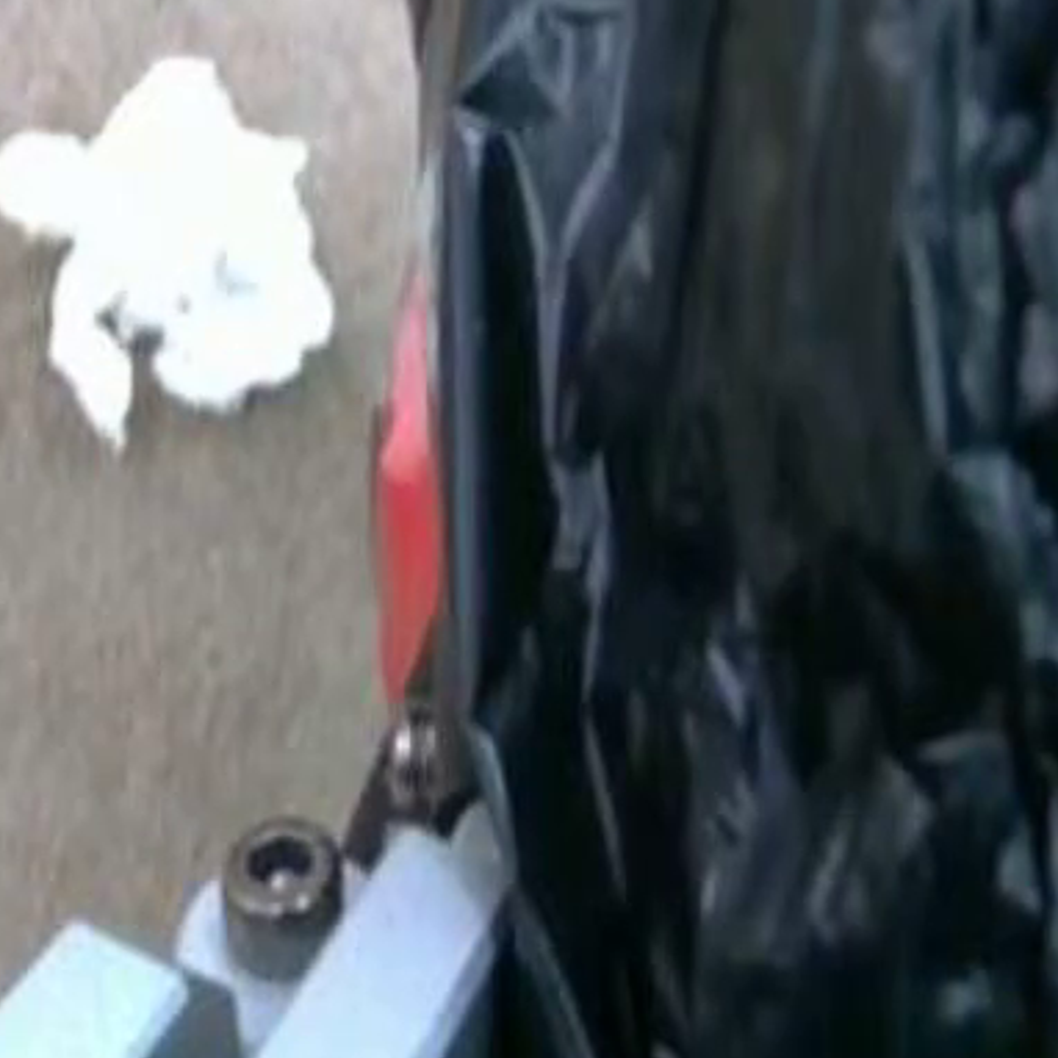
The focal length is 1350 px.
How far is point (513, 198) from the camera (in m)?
0.113
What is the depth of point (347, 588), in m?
0.383
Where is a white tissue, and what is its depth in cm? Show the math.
Location: (175, 239)
Endpoints: (53, 289), (301, 193)
Size in pixels = sqrt((301 - 53)^2 + (289 - 193)^2) = 266 px
Physical size ≈ 7.0 cm
Depth = focal length * physical size / size in pixels = 1350 * 7.0 / 266 = 35.5 cm
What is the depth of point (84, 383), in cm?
35.8
